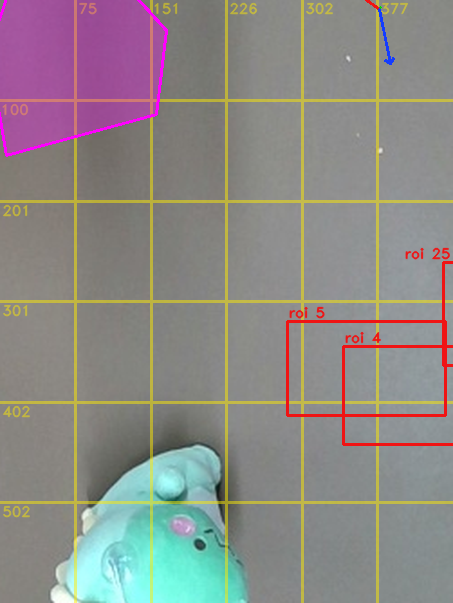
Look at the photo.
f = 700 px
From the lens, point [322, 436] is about 61 centimeters away.
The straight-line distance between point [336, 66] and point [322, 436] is 31 centimeters.
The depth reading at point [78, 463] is 65 centimeters.
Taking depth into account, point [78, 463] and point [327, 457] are 22 centimeters apart.
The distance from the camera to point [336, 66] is 58 centimeters.
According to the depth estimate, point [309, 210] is 59 centimeters from the camera.
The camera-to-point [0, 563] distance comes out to 67 centimeters.
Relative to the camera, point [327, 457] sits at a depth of 61 centimeters.
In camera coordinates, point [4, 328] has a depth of 65 centimeters.
